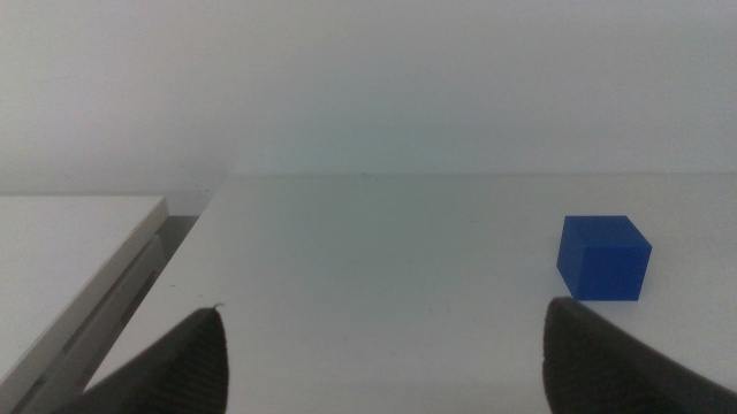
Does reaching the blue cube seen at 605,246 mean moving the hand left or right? Right.
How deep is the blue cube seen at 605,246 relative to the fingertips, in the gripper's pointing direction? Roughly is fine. 25 cm.
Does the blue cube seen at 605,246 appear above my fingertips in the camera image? Yes.
